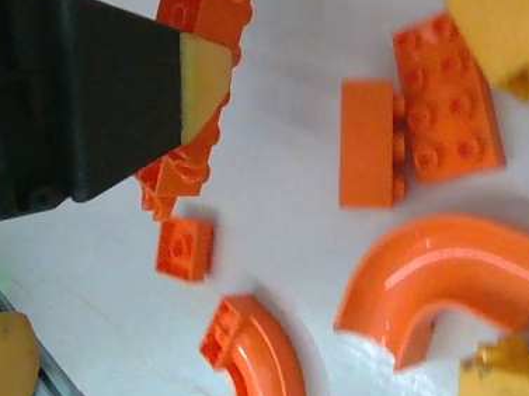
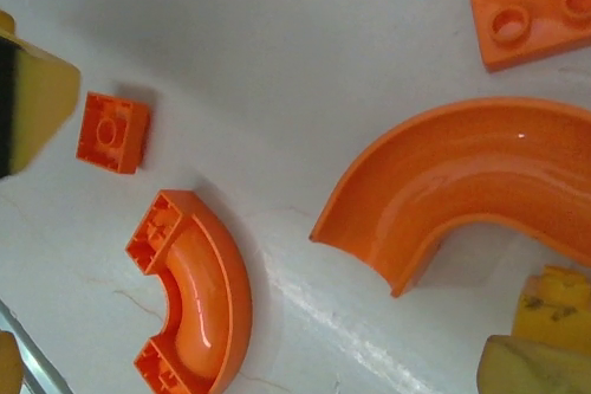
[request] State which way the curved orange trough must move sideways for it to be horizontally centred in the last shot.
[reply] right
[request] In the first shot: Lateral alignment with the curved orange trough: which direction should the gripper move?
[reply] right
